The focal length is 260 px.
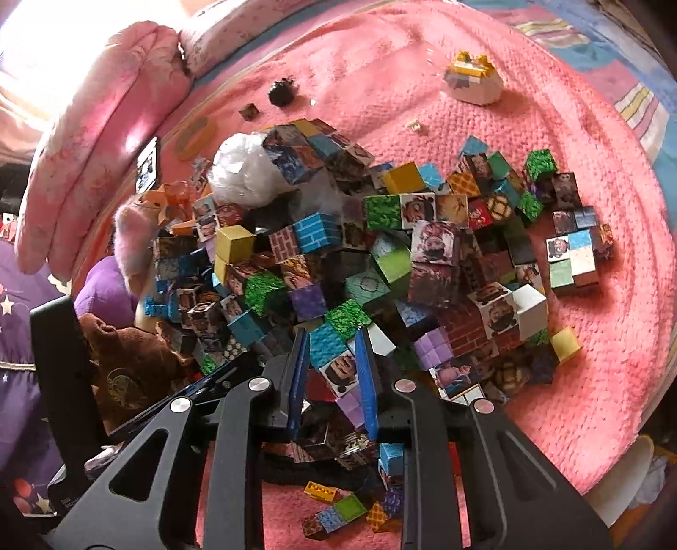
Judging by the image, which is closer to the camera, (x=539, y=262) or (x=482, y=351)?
(x=482, y=351)

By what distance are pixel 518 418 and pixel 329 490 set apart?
0.522 ft

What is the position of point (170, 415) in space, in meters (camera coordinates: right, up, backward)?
(-0.051, -0.044, -0.061)

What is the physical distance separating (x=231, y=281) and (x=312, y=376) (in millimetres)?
85

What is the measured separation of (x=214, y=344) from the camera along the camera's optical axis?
205mm

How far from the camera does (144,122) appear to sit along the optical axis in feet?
1.283

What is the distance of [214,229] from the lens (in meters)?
0.198

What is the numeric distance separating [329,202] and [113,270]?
328 mm

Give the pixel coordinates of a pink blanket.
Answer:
[550, 106]

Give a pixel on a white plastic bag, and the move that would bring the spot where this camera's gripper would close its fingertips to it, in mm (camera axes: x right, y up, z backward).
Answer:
(246, 169), offset (-67, 113, -47)

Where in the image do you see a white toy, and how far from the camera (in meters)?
[472, 83], 0.185 meters

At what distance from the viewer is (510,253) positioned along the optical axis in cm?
16.3

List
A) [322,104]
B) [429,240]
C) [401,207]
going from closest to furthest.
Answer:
1. [429,240]
2. [401,207]
3. [322,104]

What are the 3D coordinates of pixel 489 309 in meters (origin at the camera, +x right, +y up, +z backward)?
(0.077, -0.018, -0.114)

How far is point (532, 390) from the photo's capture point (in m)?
0.136

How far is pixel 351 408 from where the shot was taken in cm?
14.1

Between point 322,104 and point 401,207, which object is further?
point 322,104

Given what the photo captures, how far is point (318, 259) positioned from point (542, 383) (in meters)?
0.184

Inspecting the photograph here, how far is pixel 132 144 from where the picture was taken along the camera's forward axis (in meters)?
0.410

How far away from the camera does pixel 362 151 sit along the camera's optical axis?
19.0cm
